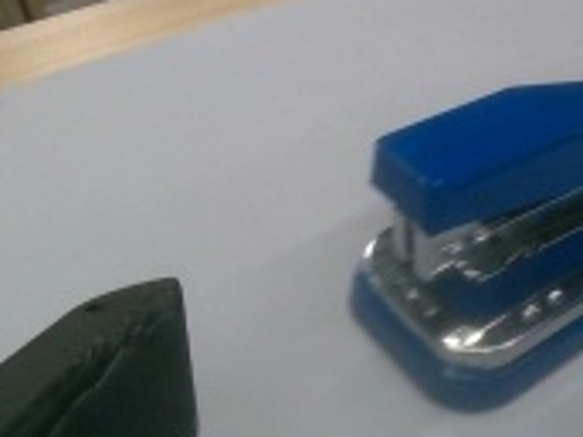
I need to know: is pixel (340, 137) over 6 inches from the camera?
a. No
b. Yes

b.

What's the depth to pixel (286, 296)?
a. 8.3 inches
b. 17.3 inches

a.

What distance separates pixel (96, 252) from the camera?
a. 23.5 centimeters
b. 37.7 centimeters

a.

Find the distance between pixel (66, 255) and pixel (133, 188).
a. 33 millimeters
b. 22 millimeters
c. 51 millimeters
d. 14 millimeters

a.

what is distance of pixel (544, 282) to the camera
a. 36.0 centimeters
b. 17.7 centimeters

b.

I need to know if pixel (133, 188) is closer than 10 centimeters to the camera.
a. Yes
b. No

b.

